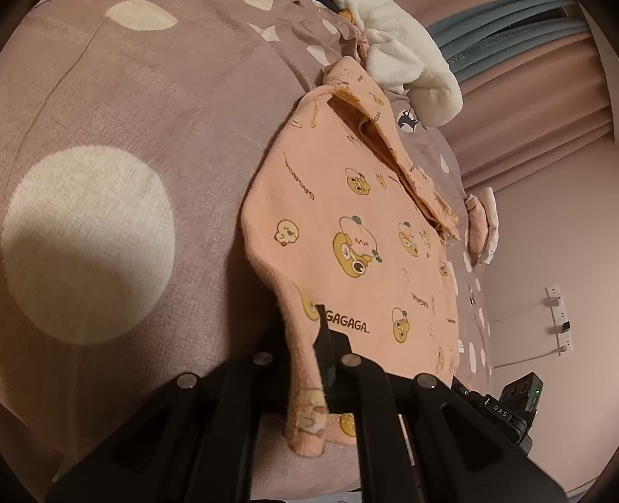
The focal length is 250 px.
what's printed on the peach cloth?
Small cartoon characters and lettering
Who is nearer to the camera, the point near [357, 237] or the mauve polka-dot bedspread near [126, 121]?
mauve polka-dot bedspread
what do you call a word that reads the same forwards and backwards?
A palindrome
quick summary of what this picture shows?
A black gripper reaches over a bed with a spotted cover, where a peach cloth item with cartoon prints is laid out, with curtains and a wall power strip in the background.
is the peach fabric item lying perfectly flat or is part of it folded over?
Part of it is folded over along the far side.
